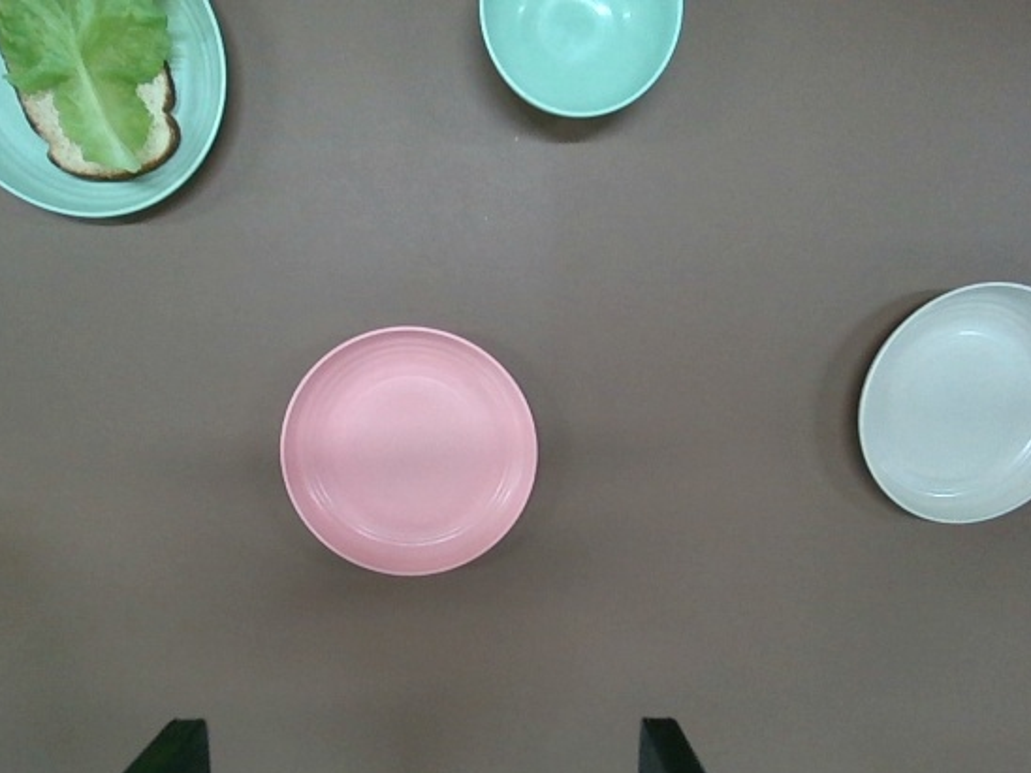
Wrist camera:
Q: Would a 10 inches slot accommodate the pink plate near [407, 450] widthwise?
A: yes
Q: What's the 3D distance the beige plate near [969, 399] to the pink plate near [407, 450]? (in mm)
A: Taking depth into account, the beige plate near [969, 399] and the pink plate near [407, 450] are 462 millimetres apart.
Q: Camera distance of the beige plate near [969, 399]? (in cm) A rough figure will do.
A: Relative to the camera, the beige plate near [969, 399] sits at a depth of 59 centimetres.
